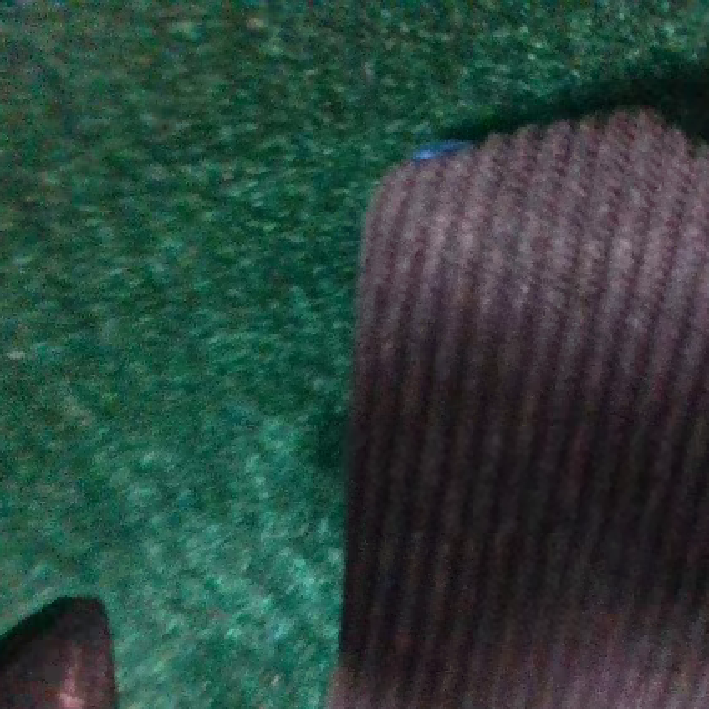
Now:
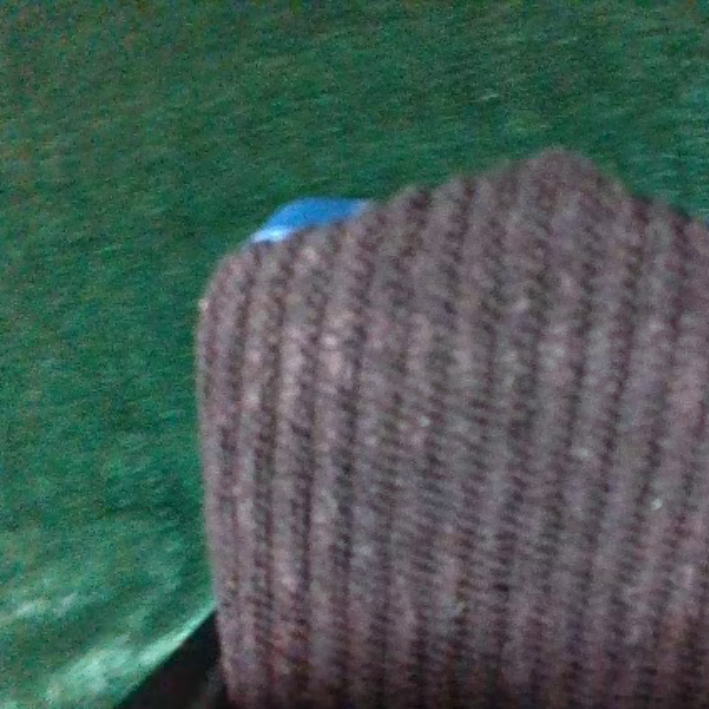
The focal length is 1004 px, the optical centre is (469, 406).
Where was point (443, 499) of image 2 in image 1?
moved
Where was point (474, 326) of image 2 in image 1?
moved
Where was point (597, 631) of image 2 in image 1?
moved
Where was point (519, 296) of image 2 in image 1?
moved
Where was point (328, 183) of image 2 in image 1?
out of view
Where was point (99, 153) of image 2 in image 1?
out of view
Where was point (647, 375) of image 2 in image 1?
moved
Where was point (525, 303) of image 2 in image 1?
moved
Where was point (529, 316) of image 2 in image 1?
moved
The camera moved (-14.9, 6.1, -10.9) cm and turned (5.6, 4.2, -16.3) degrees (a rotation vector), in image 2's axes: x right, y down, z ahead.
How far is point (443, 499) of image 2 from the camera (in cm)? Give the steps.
Same point in image 1: it moved, so can't triangulate
Depth by eye ~ 7.9 cm
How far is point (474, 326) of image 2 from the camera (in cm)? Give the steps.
Same point in image 1: it moved, so can't triangulate
Depth by eye ~ 7.5 cm
